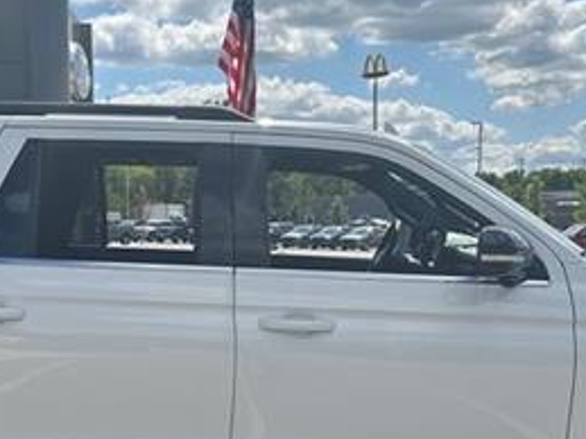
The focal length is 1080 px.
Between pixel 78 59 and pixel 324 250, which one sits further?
pixel 78 59

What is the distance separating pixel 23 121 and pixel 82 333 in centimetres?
95

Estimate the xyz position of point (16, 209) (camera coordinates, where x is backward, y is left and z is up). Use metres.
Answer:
(-4.27, 1.10, 0.04)

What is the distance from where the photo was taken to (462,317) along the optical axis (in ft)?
13.5

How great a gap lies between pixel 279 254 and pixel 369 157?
567 mm

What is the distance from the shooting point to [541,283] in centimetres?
417

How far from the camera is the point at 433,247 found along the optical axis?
4288 millimetres

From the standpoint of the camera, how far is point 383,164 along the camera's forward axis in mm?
4421

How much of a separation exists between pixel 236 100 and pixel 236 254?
11.0 meters

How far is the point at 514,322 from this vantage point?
4120 mm

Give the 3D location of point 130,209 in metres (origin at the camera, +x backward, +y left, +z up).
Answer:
(-4.44, 0.67, 0.04)

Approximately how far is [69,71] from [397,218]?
2283cm

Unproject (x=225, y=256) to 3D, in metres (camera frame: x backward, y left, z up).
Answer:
(-4.20, 0.27, -0.15)

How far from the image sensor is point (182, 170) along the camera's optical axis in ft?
14.5

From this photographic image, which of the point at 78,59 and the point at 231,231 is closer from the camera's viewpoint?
the point at 231,231

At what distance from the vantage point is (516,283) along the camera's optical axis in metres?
4.12

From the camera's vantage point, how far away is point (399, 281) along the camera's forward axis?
4.16 metres

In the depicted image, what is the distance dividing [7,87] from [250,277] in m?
21.4

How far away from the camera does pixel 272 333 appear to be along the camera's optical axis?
161 inches

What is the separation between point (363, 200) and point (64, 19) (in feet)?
71.0
